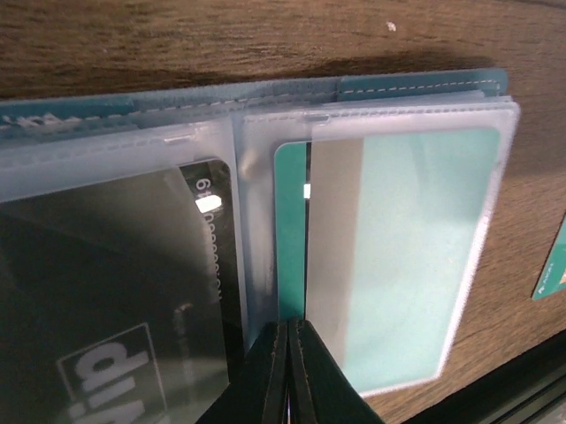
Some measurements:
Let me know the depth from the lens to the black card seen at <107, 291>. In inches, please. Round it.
2 in
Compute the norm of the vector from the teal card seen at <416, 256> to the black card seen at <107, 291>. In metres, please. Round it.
0.07 m
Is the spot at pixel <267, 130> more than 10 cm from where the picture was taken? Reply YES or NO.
NO
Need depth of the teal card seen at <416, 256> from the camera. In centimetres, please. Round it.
9 cm
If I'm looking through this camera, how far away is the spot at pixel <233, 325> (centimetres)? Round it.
8 cm
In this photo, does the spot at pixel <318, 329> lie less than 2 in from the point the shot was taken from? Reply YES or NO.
NO
